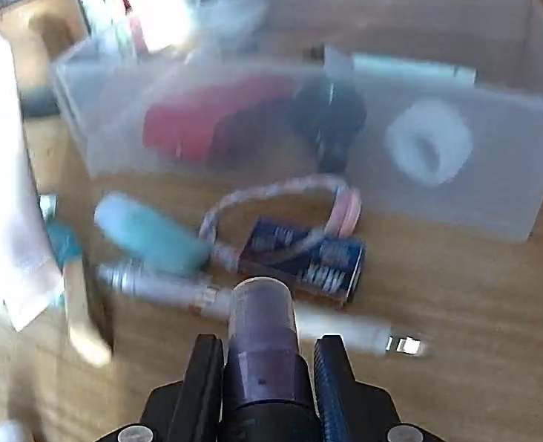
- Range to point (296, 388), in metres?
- About 0.100 metres.
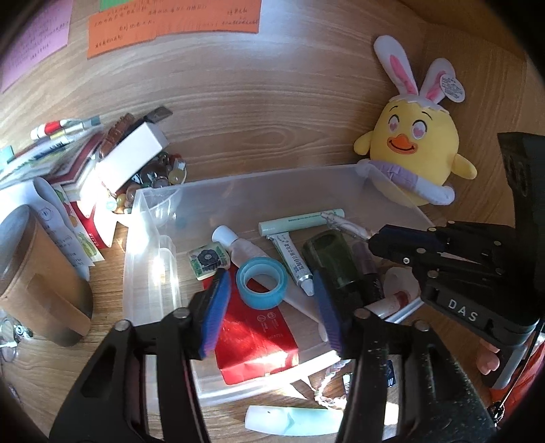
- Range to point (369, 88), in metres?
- About 0.268 metres.
